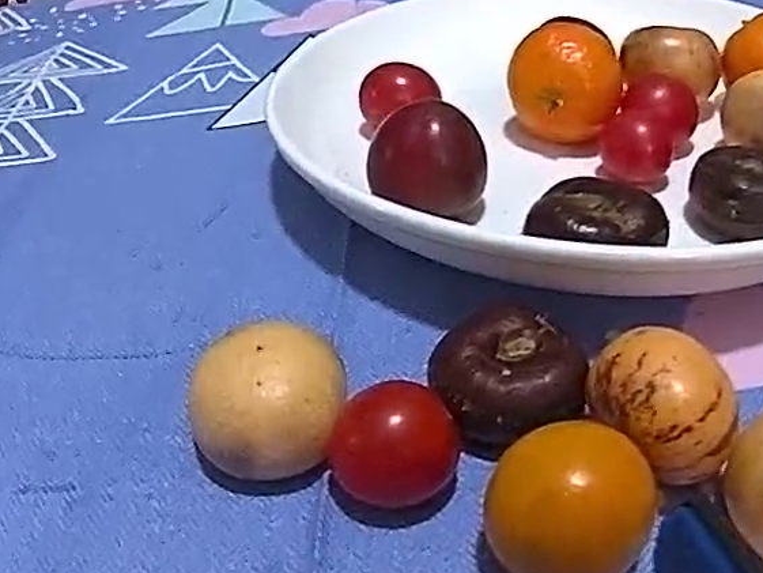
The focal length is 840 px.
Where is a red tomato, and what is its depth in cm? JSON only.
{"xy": [396, 443], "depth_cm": 18.6}
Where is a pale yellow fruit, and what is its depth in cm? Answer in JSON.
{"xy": [267, 399], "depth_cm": 19.9}
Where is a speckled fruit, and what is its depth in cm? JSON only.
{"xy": [661, 402], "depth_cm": 17.2}
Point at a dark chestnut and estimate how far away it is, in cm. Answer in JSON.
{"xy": [509, 372], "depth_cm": 20.3}
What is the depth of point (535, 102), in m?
0.299
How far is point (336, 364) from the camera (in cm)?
21.3
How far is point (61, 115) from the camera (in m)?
0.429
